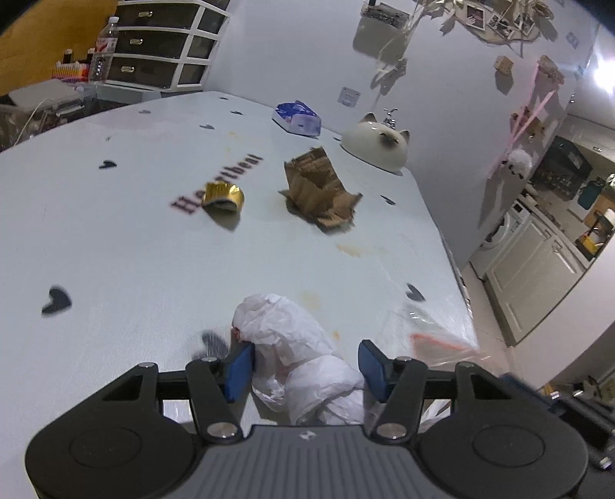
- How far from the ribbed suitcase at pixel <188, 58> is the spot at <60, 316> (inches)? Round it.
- I can't find the ribbed suitcase in this picture.
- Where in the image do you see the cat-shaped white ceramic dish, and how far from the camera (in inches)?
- <377, 144>, 25 inches
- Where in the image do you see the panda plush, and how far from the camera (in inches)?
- I don't see the panda plush anywhere in the frame.
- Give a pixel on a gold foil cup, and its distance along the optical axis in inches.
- <223, 198>, 10 inches
